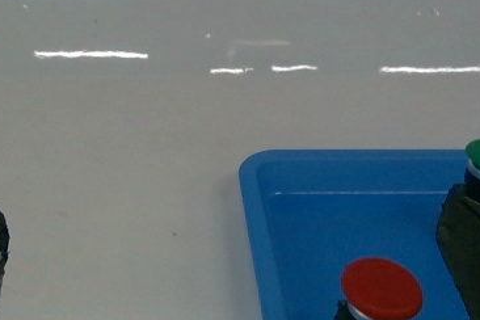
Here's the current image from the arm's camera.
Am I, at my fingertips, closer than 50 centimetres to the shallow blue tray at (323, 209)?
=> Yep
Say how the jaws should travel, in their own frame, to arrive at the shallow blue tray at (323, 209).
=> Right: 10.2 centimetres, down: 21.3 centimetres, forward: 24.4 centimetres
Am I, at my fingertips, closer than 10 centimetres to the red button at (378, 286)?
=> Nope
